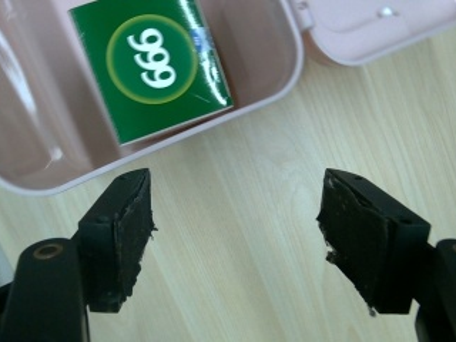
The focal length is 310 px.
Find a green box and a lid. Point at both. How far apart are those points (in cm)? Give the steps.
Green box: pixel (146, 37), depth ~ 18.7 cm
Lid: pixel (364, 29), depth ~ 18.8 cm
Difference in the image plane ~ 13.3 cm
Depth difference = 18.8 - 18.7 = 0.1 cm
Total distance = sqrt(difference in the image plane**2 + depth difference**2) = sqrt(13.3**2 + 0.1**2) = 13.3 cm
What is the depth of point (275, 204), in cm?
29.0
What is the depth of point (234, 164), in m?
0.28
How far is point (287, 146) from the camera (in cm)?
29.0
